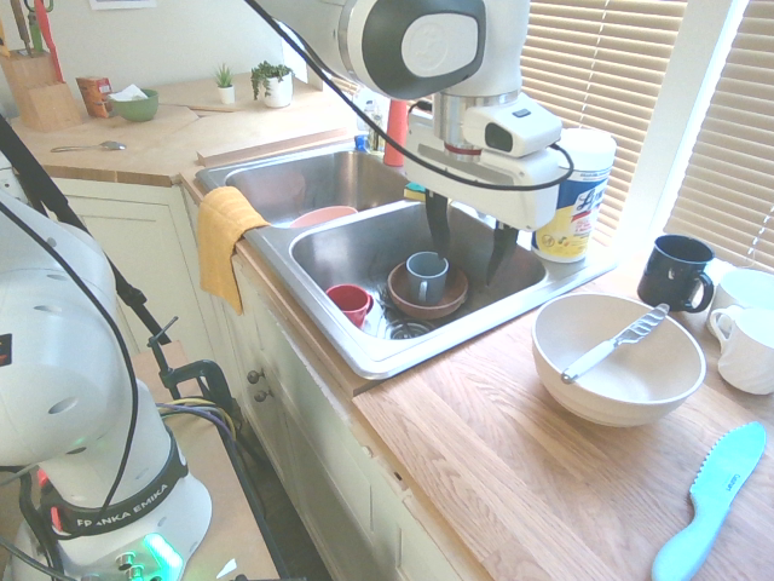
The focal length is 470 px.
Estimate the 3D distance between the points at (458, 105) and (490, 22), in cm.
7.2
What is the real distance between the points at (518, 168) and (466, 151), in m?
0.06
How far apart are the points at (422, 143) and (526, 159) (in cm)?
15.1
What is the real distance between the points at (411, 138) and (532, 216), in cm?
18.0
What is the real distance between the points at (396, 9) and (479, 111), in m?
0.12
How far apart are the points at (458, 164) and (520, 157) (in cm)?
9.2
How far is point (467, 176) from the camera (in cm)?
50.3
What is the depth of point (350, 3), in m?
0.38
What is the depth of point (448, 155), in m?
0.52
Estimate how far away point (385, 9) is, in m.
0.35
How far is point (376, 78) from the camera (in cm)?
37.8
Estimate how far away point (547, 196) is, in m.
0.45
